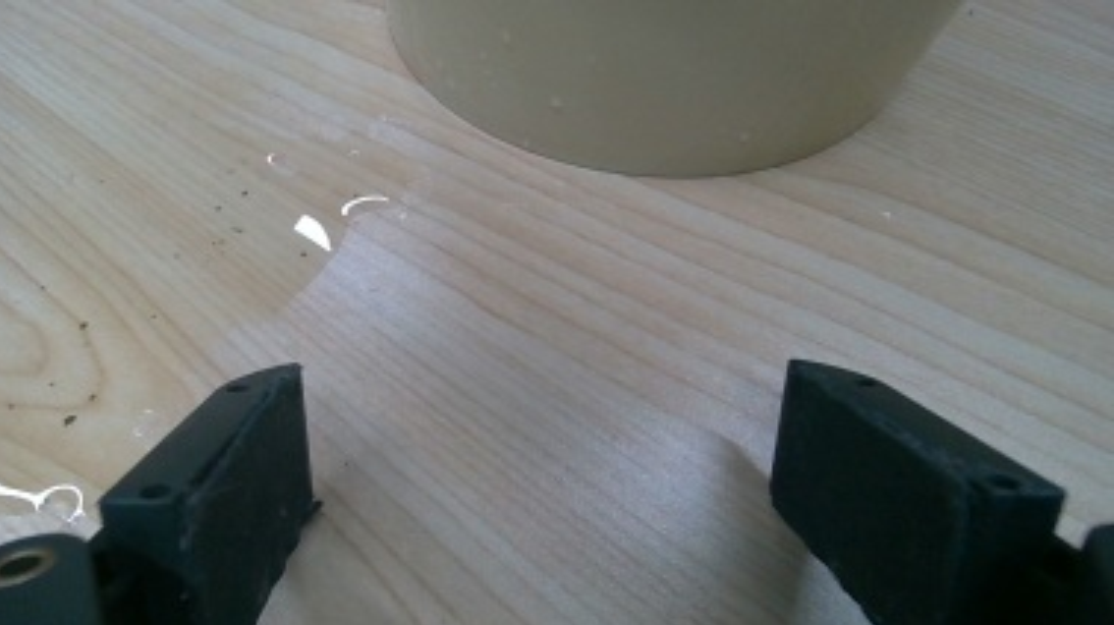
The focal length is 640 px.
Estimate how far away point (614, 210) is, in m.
0.133
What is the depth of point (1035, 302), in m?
0.122
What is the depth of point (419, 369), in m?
0.115
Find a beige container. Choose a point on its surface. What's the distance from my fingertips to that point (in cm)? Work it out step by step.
Where the fingertips would meet: pixel (538, 390), depth ~ 11.2 cm
Beige container: pixel (638, 86), depth ~ 11.8 cm
Forward = object depth - fingertip depth = 11.8 - 11.2 = 0.6 cm
Right of the fingertips ~ 1.9 cm
Down from the fingertips ~ -5.6 cm
Total distance = sqrt(forward**2 + right**2 + down**2) = sqrt(0.6**2 + 1.9**2 + (-5.6)**2) = 5.9 cm
